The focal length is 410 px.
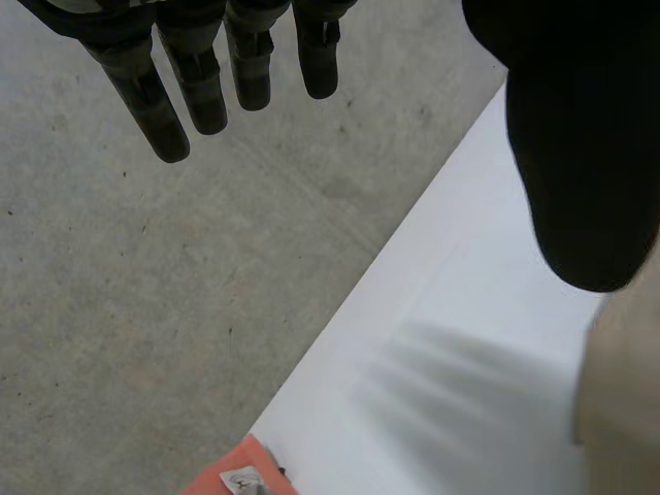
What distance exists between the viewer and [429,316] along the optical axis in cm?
37.2

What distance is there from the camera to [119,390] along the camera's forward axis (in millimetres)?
476

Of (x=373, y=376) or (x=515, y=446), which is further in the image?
(x=373, y=376)

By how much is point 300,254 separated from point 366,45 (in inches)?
12.42

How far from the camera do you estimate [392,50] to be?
594 millimetres

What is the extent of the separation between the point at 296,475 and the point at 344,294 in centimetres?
25.5

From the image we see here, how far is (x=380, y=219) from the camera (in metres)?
0.588

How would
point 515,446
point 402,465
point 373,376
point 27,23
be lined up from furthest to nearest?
1. point 27,23
2. point 373,376
3. point 402,465
4. point 515,446

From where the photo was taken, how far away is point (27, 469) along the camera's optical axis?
447 mm

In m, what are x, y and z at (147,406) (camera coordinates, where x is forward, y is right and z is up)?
(0.487, -0.222, -0.189)

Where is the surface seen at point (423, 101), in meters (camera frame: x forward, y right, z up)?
(0.611, 0.140, 0.226)

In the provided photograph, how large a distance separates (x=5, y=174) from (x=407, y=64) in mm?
536

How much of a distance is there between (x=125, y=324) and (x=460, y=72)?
23.63 inches

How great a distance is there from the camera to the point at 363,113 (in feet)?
1.901

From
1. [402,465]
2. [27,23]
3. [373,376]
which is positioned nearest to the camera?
[402,465]

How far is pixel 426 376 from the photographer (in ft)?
1.034

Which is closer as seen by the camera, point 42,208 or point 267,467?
point 267,467

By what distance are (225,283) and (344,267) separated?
6.47 inches

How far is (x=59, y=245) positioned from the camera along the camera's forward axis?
0.456 m

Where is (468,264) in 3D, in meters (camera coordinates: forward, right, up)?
(0.377, 0.128, -0.013)

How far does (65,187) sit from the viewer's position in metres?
0.458

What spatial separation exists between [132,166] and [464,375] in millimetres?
429
